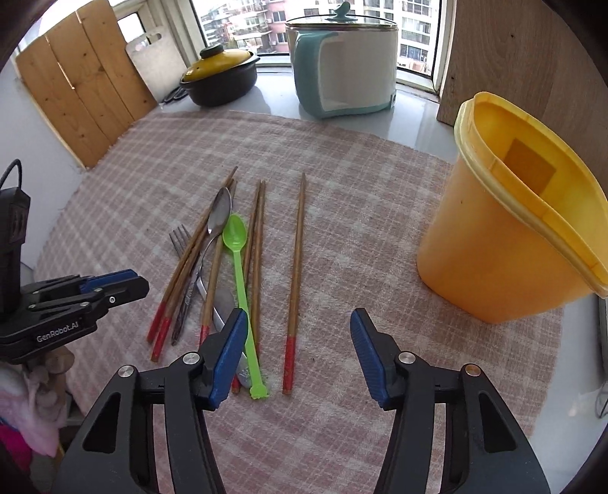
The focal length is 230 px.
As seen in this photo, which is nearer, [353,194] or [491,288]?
[491,288]

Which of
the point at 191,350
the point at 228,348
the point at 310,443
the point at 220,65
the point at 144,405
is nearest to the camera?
the point at 144,405

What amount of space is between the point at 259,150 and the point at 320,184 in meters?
0.11

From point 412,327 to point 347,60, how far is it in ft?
1.02

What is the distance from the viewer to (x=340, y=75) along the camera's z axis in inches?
9.35

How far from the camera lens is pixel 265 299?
0.654 feet

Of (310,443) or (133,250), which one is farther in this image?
(133,250)

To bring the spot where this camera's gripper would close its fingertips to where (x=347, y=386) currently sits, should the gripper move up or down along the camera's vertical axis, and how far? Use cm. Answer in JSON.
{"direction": "down", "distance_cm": 6.8}

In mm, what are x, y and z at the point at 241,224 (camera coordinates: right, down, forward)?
(-59, -29, 231)

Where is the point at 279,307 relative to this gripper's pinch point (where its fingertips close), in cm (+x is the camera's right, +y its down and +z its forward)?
(-1.9, 1.0, 6.5)

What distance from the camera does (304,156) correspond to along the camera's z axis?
271mm

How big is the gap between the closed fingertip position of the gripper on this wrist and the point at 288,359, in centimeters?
6.2

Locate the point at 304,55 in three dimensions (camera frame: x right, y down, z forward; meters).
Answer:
(0.005, -0.228, 0.199)

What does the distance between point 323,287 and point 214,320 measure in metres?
0.10

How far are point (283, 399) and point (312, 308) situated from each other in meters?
0.08

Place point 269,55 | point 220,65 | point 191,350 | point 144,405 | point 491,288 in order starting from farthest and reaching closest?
1. point 269,55
2. point 220,65
3. point 191,350
4. point 491,288
5. point 144,405

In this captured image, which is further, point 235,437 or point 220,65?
point 220,65

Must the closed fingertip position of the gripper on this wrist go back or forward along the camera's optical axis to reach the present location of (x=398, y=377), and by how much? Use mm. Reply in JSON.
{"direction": "back", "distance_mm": 61}

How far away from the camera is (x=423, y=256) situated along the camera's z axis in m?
0.17

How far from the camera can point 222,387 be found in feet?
0.23

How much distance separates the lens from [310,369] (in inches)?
6.63

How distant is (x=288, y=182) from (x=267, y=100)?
23.3cm

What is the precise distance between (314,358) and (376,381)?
10.8 cm

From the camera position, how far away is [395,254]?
0.661 ft

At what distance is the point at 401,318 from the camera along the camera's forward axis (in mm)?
176

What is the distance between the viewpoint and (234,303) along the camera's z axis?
0.20 metres

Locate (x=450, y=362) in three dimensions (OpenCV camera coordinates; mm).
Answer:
(127, 93, 151)
